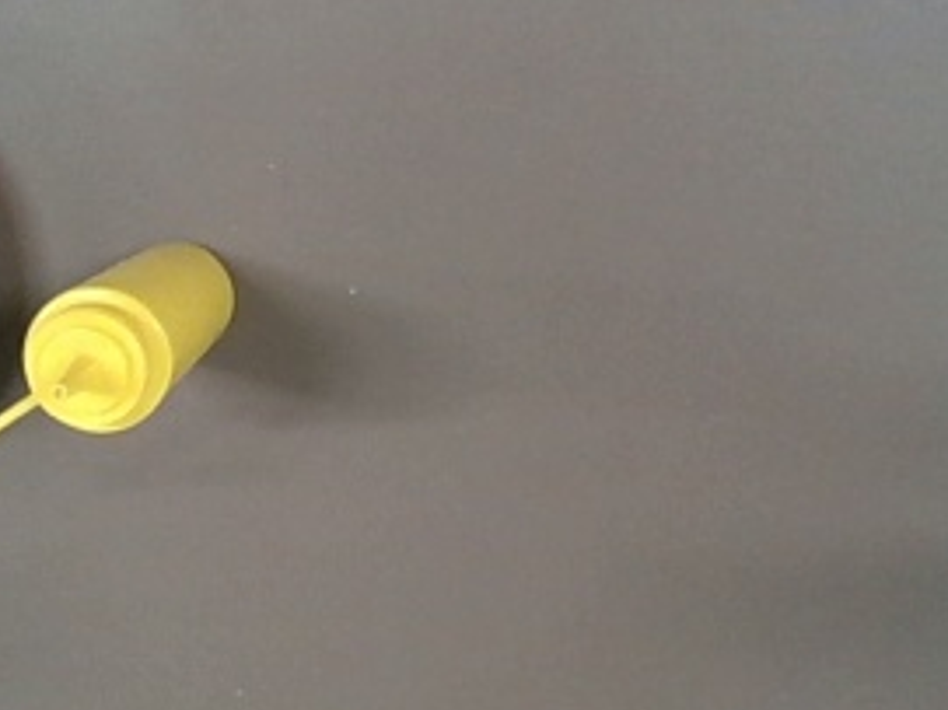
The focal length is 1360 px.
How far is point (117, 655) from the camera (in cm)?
59.7
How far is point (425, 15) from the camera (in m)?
0.544
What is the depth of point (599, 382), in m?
0.566
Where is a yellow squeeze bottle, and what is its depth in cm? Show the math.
Position in the image: (113, 337)
Edges: (24, 348), (108, 432)
Size in the image = sqrt((108 - 24)^2 + (432 - 348)^2) = 119 px
Actual size: about 3.7 cm
Distance from the camera = focal length * actual size / size in the image = 1360 * 3.7 / 119 = 42.3 cm
